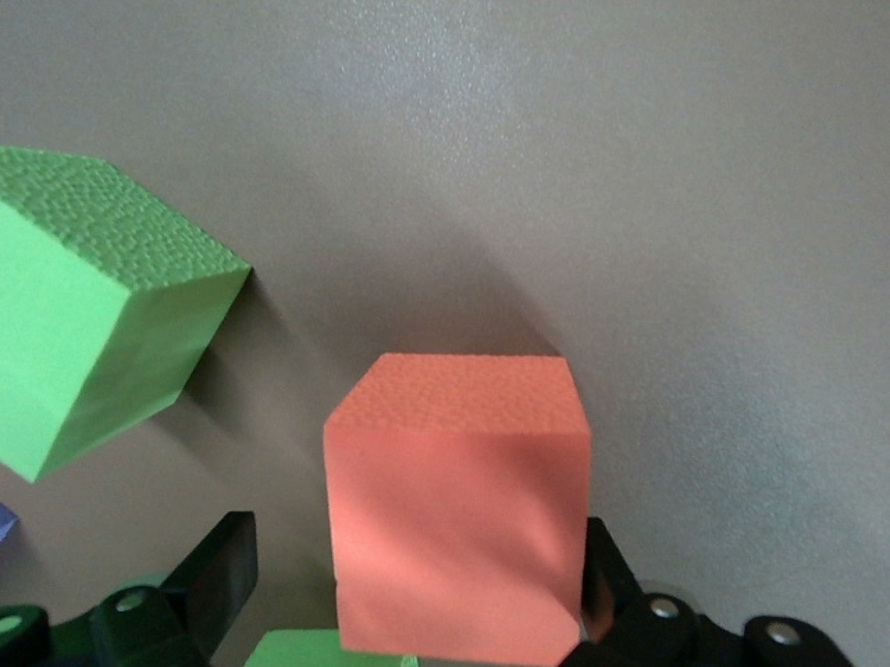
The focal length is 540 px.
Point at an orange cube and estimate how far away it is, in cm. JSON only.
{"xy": [459, 499], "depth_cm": 11.7}
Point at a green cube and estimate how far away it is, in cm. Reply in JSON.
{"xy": [82, 334], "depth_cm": 11.4}
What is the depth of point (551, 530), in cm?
11.7
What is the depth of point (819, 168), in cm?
14.7
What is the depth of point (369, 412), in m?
0.125
